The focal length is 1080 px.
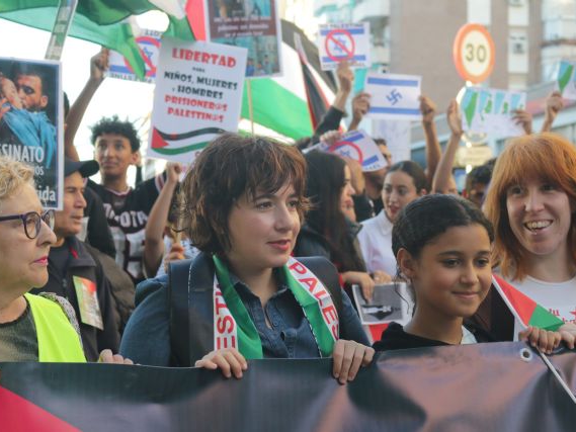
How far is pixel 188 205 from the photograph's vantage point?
3.38 m

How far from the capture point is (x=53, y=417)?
2.67 metres

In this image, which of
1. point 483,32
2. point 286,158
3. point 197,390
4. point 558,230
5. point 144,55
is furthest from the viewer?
point 483,32

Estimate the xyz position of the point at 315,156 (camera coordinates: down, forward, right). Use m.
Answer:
(-0.33, 5.93, 0.15)

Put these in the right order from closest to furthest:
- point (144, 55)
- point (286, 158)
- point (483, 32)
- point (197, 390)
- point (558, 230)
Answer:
point (197, 390), point (286, 158), point (558, 230), point (144, 55), point (483, 32)

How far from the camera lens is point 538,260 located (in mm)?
4128

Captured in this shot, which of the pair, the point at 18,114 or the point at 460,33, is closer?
the point at 18,114

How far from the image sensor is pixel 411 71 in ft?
170

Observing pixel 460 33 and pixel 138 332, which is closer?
pixel 138 332

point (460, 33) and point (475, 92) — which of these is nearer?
point (475, 92)

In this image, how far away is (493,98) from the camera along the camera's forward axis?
970 cm

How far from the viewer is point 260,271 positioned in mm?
3219

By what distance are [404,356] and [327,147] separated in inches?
192

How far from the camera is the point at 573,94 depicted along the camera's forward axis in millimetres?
9378

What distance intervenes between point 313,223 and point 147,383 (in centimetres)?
299

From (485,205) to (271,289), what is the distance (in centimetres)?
136

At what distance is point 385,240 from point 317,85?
424 centimetres

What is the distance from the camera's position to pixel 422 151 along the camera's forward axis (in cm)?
3260

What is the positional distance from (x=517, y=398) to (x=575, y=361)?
212 millimetres

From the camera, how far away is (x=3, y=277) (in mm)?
3213

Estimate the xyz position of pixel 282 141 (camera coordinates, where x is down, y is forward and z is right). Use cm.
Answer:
(-24, 343, -2)

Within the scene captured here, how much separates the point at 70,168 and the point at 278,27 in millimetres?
2676

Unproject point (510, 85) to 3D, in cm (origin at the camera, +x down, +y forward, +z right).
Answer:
(-675, 5604, 1152)
